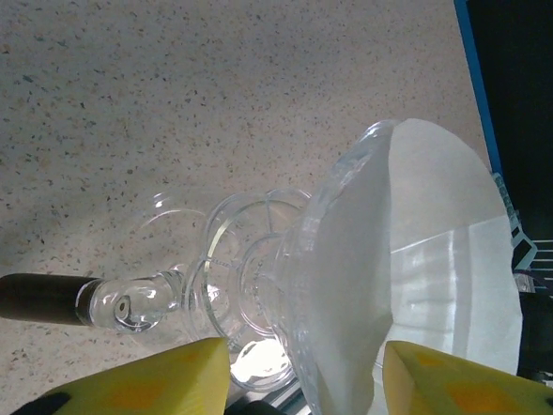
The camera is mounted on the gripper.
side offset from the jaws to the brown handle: Left 11 cm
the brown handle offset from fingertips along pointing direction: 5 cm
